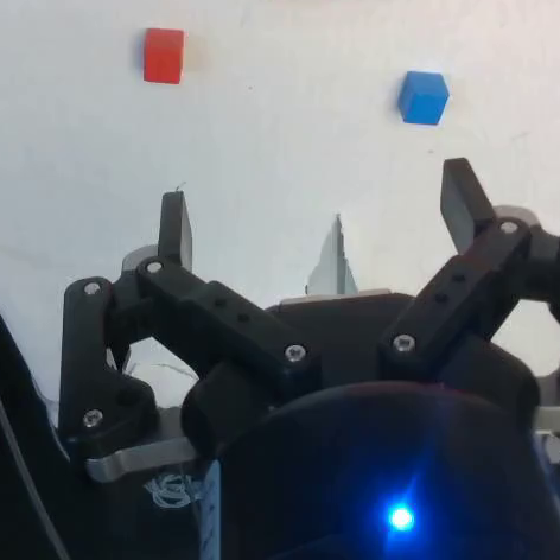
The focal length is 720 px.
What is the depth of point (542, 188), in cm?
65.7
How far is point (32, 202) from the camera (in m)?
0.70
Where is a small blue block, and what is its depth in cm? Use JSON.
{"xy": [424, 96], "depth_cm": 56.8}
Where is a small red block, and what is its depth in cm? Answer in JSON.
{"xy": [165, 56], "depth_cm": 54.8}
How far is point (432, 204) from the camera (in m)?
0.68
